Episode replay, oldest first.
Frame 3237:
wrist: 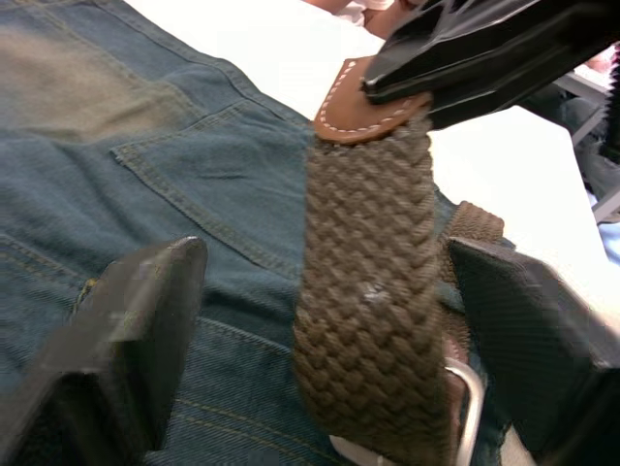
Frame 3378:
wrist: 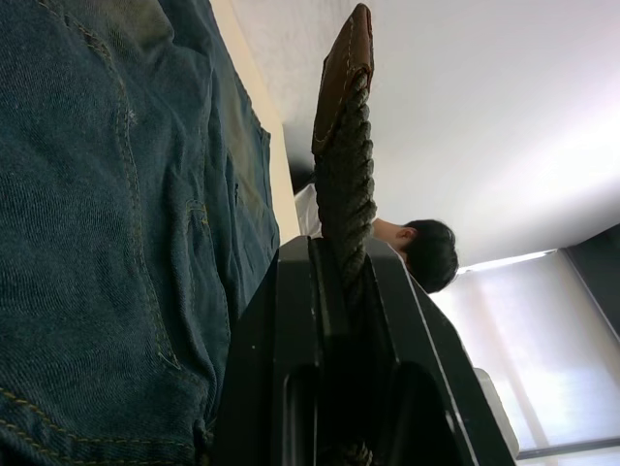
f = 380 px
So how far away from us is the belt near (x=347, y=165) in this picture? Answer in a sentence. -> The belt near (x=347, y=165) sits 8 cm from the camera.
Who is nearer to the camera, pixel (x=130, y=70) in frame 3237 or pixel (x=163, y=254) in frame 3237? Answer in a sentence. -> Comparing how far pixel (x=130, y=70) in frame 3237 and pixel (x=163, y=254) in frame 3237 are from the camera, the nearer is pixel (x=163, y=254) in frame 3237.
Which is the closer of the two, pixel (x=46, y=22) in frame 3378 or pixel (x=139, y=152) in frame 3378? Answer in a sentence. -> Pixel (x=46, y=22) in frame 3378 and pixel (x=139, y=152) in frame 3378 differ in depth, and the closer of them is pixel (x=46, y=22) in frame 3378.
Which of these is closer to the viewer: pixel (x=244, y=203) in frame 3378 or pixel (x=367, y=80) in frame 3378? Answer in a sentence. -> In the depth comparison of pixel (x=244, y=203) in frame 3378 and pixel (x=367, y=80) in frame 3378, the closer one is pixel (x=367, y=80) in frame 3378.
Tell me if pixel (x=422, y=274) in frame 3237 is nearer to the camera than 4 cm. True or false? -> False.
